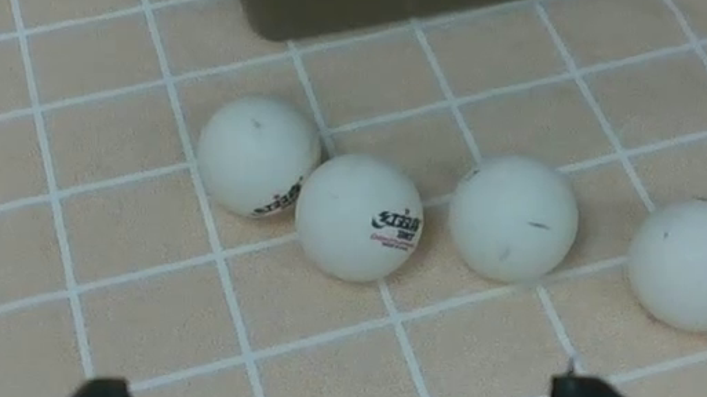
Which is farther from the spot the photo was taken from, the spot at (219, 64) or the spot at (361, 323)?
the spot at (219, 64)
camera to the spot at (42, 252) distance pls
40.4 cm
Next, the distance between the spot at (361, 323) and the spot at (527, 338).
5.1 cm
